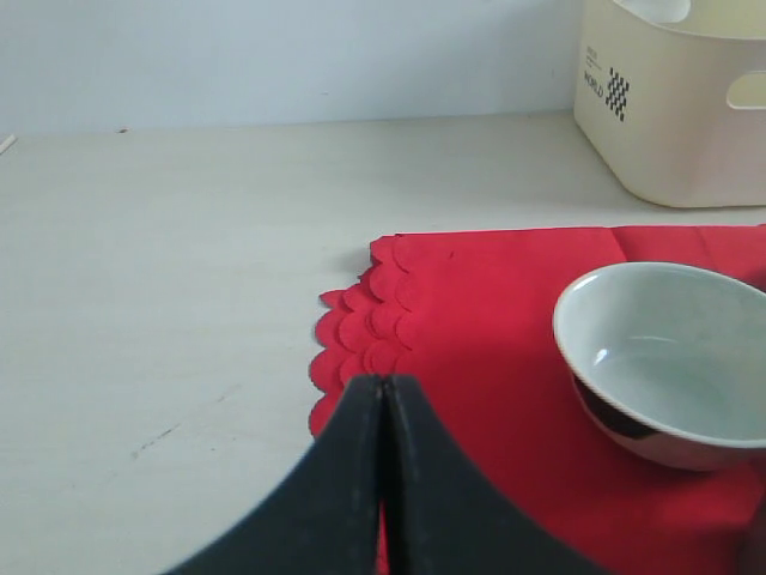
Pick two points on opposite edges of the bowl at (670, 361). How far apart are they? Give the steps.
Physical span ≈ 10.4 cm
Edges: (659, 262), (659, 462)
Span in the image = 462 - 262 = 200 px
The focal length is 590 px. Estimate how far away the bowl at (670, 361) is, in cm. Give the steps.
Depth = focal length × physical span / span in the image = 590 × 10.4 / 200 = 30.7 cm
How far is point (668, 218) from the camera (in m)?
0.481
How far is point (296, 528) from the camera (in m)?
0.066
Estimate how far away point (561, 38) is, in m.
0.632
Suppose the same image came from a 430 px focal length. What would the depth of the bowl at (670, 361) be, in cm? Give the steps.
Depth = focal length × physical span / span in the image = 430 × 10.4 / 200 = 22.4 cm
